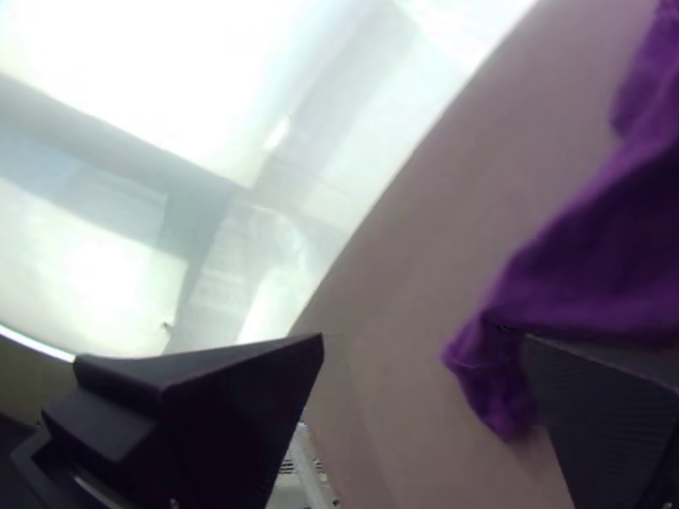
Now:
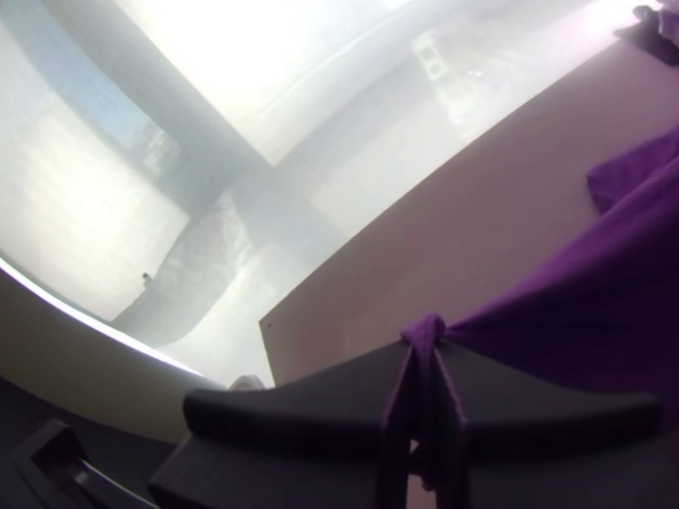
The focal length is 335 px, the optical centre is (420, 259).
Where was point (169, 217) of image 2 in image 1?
[170, 268]
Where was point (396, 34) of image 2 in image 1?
[332, 7]
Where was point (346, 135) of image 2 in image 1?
[315, 132]
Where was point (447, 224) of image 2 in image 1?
[437, 205]
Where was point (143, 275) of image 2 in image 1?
[163, 325]
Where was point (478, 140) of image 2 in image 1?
[460, 95]
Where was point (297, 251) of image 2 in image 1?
[307, 262]
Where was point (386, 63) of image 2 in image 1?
[332, 41]
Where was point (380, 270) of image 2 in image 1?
[377, 274]
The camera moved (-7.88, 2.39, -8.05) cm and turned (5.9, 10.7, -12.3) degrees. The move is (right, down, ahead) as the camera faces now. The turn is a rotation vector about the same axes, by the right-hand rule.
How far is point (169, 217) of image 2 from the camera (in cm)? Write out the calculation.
Match in image 1: (170, 268)
Lens distortion: too large to triangulate
Depth ~ 45.5 cm
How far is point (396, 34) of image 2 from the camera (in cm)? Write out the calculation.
Match in image 1: (332, 7)
Lens distortion: too large to triangulate
Depth ~ 45.3 cm
